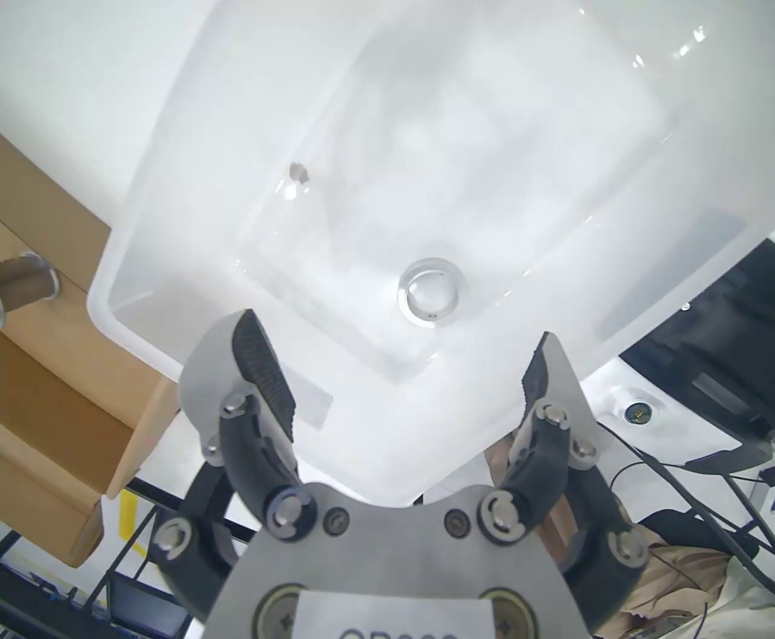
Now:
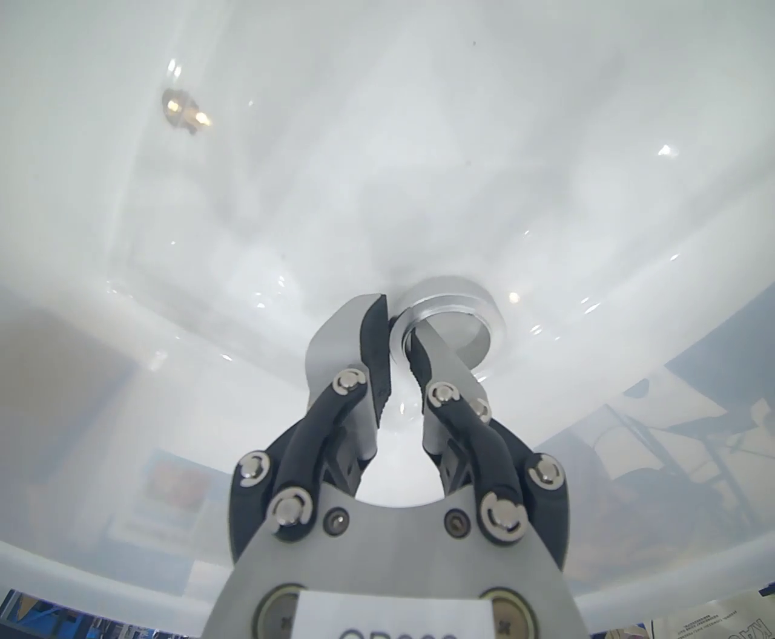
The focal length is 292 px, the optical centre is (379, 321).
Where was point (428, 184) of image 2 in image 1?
[419, 207]
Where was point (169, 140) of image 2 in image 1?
[290, 186]
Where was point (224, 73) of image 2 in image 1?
[322, 157]
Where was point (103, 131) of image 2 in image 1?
[257, 181]
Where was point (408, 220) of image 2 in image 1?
[409, 227]
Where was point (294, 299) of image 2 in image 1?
[343, 276]
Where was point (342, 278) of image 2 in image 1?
[372, 261]
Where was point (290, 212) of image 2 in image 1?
[347, 223]
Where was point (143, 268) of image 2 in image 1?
[259, 256]
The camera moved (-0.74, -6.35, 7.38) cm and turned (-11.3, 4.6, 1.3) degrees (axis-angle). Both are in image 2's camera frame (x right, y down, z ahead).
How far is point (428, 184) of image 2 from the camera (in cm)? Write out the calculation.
Match in image 1: (419, 207)
Lens distortion: small
Corrected for the turn = (419, 207) rotated by (11.3, -4.6, -1.3) degrees = (395, 135)
Shift in y = 135 - 184 = -49 px
Pixels from centre = 135 - 321 = -186 px
Depth = (focal length × move down - pixels from centre × move ahead) / shift = (292 × (-6.35) - (-186) × 7.38) / (-49) = (-1854.2 - (-1372.68)) / (-49) = -481.52 / (-49) = 9.8 cm
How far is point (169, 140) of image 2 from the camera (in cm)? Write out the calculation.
Match in image 1: (290, 186)
Lens distortion: too large to triangulate
Depth by eye ≈ 8.9 cm
